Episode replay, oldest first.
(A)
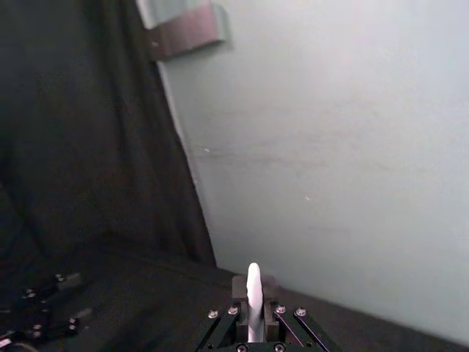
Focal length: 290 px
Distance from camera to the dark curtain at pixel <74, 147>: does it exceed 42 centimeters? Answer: yes
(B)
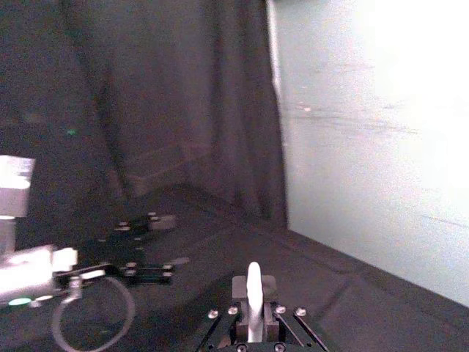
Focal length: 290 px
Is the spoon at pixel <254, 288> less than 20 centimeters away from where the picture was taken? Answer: yes
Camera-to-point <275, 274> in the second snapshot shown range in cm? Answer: 46.4
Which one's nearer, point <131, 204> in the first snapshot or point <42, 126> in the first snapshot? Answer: point <42, 126> in the first snapshot
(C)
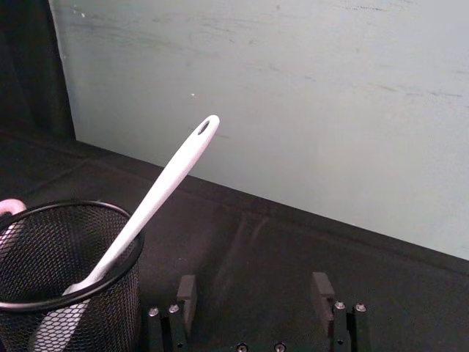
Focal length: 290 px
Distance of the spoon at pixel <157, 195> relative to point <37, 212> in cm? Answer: 10.2
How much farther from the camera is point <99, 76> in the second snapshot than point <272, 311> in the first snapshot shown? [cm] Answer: 56.2
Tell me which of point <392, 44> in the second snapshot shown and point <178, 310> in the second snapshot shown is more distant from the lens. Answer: point <392, 44> in the second snapshot shown
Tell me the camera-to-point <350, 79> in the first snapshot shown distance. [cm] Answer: 61.9
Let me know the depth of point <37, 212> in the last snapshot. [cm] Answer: 19.0
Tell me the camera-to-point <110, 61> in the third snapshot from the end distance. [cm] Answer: 84.5
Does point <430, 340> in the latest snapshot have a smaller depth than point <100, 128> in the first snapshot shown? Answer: yes
